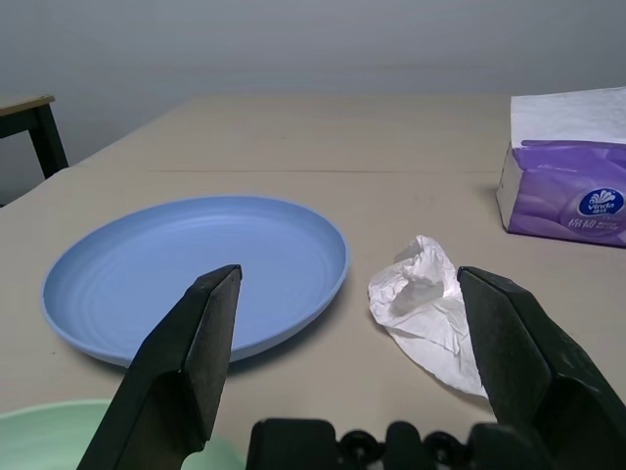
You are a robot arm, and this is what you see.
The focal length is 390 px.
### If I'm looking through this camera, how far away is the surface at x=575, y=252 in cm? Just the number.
30.0

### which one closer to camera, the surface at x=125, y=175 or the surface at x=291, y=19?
surface at x=125, y=175

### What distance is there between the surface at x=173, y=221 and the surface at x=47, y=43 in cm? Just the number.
147.5

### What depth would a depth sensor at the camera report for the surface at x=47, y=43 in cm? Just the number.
134.6

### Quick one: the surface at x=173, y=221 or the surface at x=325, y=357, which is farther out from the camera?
surface at x=173, y=221

